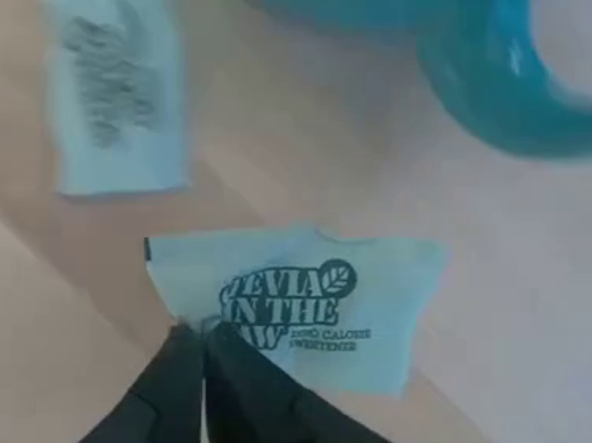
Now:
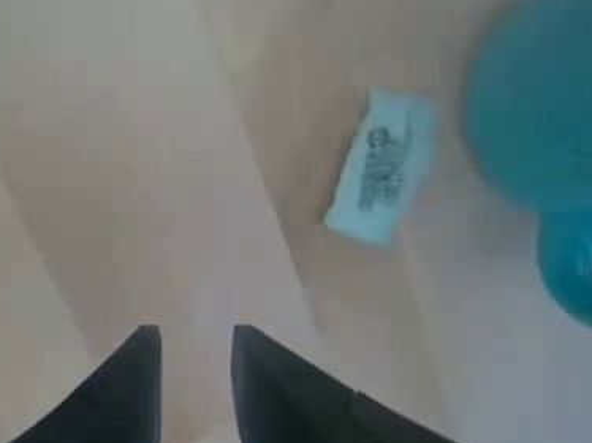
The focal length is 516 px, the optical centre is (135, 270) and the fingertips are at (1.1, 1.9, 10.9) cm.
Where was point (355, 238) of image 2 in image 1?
[128, 194]
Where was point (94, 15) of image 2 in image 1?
out of view
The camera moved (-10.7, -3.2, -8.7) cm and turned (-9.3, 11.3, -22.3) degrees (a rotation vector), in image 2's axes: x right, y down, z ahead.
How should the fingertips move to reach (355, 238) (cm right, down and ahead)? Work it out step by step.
In image 1: (128, 194)
Lens distortion: small
Corrected for the turn = (128, 194) rotated by (9.3, -11.3, 22.3) degrees = (73, 88)
Shift in x = 73 − 355 = -282 px
Pixels from centre = 73 − 135 = -62 px
Depth = (focal length × move right − pixels from centre × move ahead) ÷ shift = (516 × (-10.7) − (-62) × (-8.7)) ÷ (-282) = (-5521.2 − 539.4) ÷ (-282) = -6060.6 ÷ (-282) = 21.5 cm
Right of the camera = (x − centre x) × depth ÷ focal length = (355 − 135) × 21.5 ÷ 516 = 9.2 cm
Down from the camera = (y − centre y) × depth ÷ focal length = (238 − 270) × 21.5 ÷ 516 = -1.3 cm
From the fingertips = (right, down, depth) − fingertips = (9.2, -1.3, 21.5) − (1.1, 1.9, 10.9) = (8.1, -3.2, 10.6) cm
Between the fingers? no
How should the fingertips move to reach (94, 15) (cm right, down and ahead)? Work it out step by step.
In image 1: out of view, so can't triangulate
Depth ≈ 18.0 cm
Right of the camera = (x − centre x) × depth ÷ focal length = (94 − 135) × 18.0 ÷ 516 = -1.4 cm
Down from the camera = (y − centre y) × depth ÷ focal length = (15 − 270) × 18.0 ÷ 516 = -8.9 cm
From the fingertips = (right, down, depth) − fingertips = (-1.4, -8.9, 18.0) − (1.1, 1.9, 10.9) = (-2.5, -10.8, 7.1) cm
Between the fingers? no
